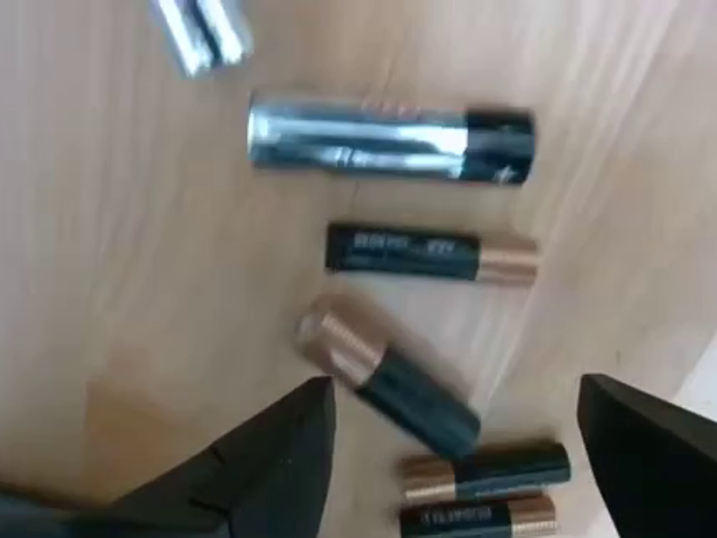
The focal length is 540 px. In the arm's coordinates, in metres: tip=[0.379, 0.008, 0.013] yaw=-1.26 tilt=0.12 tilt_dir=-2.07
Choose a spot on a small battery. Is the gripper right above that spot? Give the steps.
Small battery: pixel (518, 470)
Where the gripper would land: (446, 354)
Error right in the image ≈ 0.019 m
Error up in the image ≈ -0.035 m
Image right, in the arm's axes = (cos(yaw), sin(yaw)) = (cos(-1.26), sin(-1.26)) = (0.306, -0.952)
Image up, in the arm's axes = (-sin(yaw), cos(yaw)) = (0.952, 0.306)
Move = error right × image right + error up × image up = 0.019 × (0.306, -0.952) + (-0.035) × (0.952, 0.306) = (-0.028, -0.029) m
New position = tip + move = (0.379, 0.008) + (-0.028, -0.029) = (0.351, -0.021) m
Distance to move = √((-0.028)² + (-0.029)²) = 0.040 m
Lined up (within 0.02 m)? 0.040 ≥ 0.02, so no
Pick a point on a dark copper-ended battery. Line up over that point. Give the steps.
Dark copper-ended battery: pixel (343, 341)
Where the gripper would land: (446, 354)
Error right in the image ≈ -0.023 m
Error up in the image ≈ 0.007 m
Image right, in the arm's axes = (cos(yaw), sin(yaw)) = (cos(-1.26), sin(-1.26)) = (0.306, -0.952)
Image up, in the arm's axes = (-sin(yaw), cos(yaw)) = (0.952, 0.306)
Move = error right × image right + error up × image up = -0.023 × (0.306, -0.952) + 0.007 × (0.952, 0.306) = (0.000, 0.024) m
New position = tip + move = (0.379, 0.008) + (0.000, 0.024) = (0.379, 0.032) m
Distance to move = √(0.000² + 0.024²) = 0.024 m
Lined up already (within 0.02 m)? 0.024 ≥ 0.02, so no
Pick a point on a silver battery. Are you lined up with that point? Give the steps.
Silver battery: pixel (206, 24)
Where the gripper would land: (446, 354)
Error right in the image ≈ -0.041 m
Error up in the image ≈ 0.067 m
Image right, in the arm's axes = (cos(yaw), sin(yaw)) = (cos(-1.26), sin(-1.26)) = (0.306, -0.952)
Image up, in the arm's axes = (-sin(yaw), cos(yaw)) = (0.952, 0.306)
Move = error right × image right + error up × image up = -0.041 × (0.306, -0.952) + 0.067 × (0.952, 0.306) = (0.051, 0.060) m
New position = tip + move = (0.379, 0.008) + (0.051, 0.060) = (0.430, 0.068) m
Distance to move = √(0.051² + 0.060²) = 0.079 m
Lined up (within 0.02 m)? 0.079 ≥ 0.02, so no
